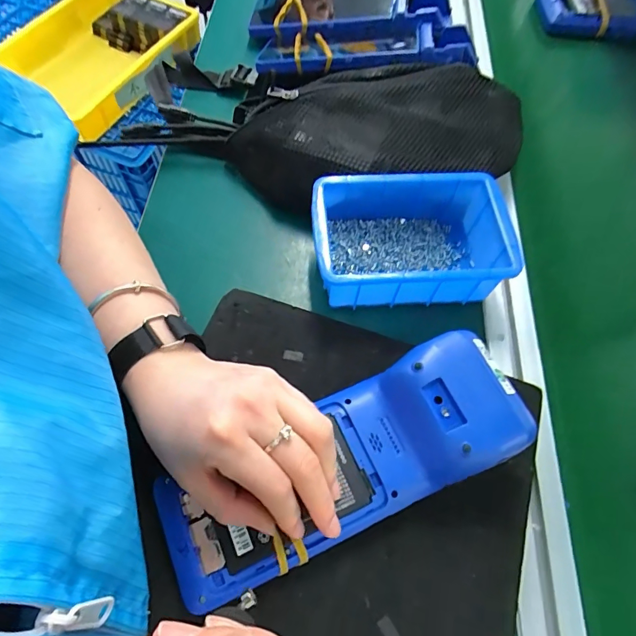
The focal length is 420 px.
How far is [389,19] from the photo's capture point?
0.44 metres

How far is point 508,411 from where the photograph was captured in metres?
0.25

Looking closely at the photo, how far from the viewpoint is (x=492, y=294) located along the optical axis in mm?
341

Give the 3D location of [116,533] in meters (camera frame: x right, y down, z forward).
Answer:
(-0.092, 0.098, 0.188)

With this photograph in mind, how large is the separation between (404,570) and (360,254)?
23.0cm

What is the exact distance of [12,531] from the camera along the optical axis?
0.14 meters

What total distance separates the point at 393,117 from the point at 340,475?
29.8 centimetres

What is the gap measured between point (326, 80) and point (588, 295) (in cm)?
125.3

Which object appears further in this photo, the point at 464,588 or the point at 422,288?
the point at 422,288

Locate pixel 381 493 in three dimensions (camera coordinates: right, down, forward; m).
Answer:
(0.038, 0.105, 0.249)

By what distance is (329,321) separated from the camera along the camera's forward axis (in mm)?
324

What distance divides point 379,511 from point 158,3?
1.10 m

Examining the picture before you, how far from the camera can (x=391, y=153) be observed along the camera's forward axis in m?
0.35

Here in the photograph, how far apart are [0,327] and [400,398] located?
0.21m

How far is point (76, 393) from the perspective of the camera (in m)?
0.20

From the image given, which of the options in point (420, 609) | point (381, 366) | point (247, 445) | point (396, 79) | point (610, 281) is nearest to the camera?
point (247, 445)

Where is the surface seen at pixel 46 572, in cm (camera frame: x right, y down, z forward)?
(-9.7, 9.2, 14.8)

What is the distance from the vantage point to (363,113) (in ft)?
1.19

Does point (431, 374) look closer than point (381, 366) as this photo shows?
Yes

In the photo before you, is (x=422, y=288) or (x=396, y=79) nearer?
(x=422, y=288)

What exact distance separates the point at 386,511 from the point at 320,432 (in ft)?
0.23

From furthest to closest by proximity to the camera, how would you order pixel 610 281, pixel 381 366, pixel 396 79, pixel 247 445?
pixel 610 281 > pixel 396 79 > pixel 381 366 > pixel 247 445

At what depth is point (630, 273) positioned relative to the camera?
118.3 cm
